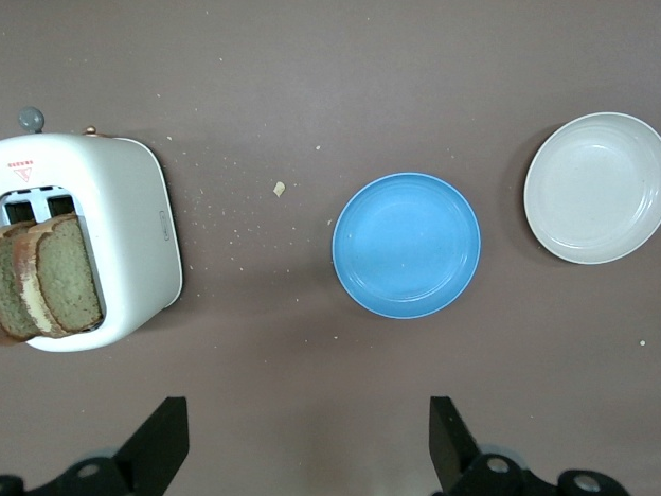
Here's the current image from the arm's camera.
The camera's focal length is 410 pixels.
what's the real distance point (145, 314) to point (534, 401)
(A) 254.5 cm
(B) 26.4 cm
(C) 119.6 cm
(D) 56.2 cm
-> D
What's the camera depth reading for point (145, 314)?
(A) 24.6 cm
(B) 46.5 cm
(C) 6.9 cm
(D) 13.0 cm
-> B
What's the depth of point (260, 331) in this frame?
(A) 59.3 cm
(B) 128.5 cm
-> A
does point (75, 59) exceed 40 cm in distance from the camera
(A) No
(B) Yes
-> B
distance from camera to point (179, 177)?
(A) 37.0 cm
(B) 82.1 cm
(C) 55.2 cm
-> C
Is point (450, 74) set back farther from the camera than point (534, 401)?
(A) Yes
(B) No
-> B
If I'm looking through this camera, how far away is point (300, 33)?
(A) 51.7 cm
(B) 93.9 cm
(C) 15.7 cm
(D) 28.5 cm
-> A
